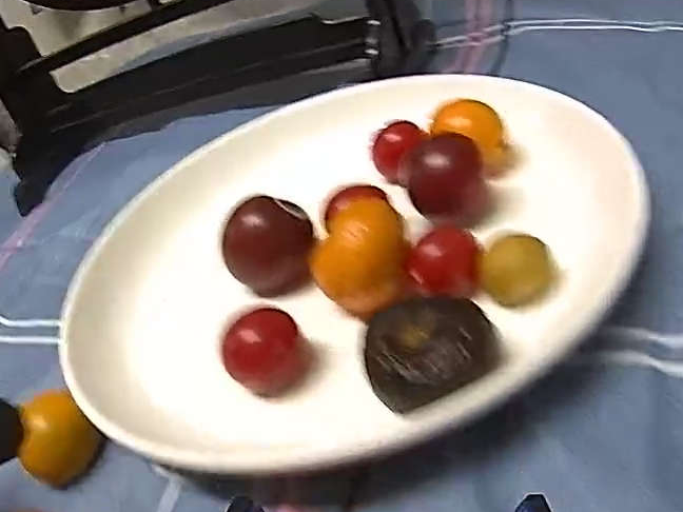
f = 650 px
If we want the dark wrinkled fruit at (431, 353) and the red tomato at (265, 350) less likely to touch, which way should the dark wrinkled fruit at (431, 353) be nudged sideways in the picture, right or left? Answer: right
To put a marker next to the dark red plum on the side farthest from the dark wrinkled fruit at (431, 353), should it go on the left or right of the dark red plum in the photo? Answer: left
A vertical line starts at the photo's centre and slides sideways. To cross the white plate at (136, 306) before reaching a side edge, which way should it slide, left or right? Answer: left
